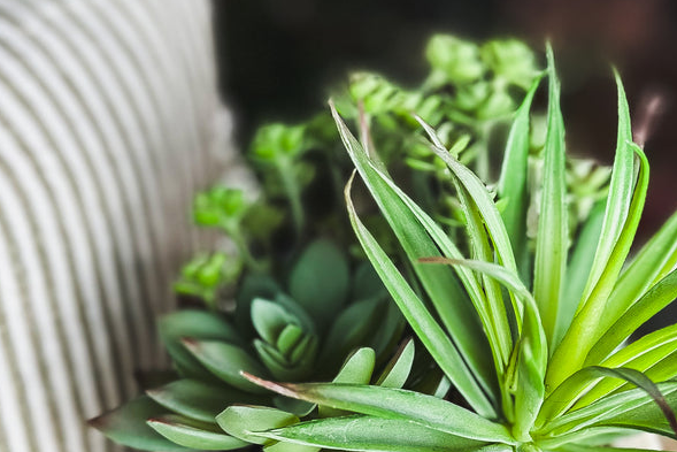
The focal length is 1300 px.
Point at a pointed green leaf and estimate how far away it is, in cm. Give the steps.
Pixel: (551, 213)
Endpoints: (548, 341), (551, 48)
Size in the image = sqrt((551 - 548)^2 + (341 - 48)^2) = 293 px
Real size: about 8.7 cm
Distance = focal length * real size / size in the image = 1300 * 8.7 / 293 = 38.6 cm
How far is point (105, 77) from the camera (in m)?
0.482
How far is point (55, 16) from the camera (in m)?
0.476
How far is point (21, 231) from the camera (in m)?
0.429
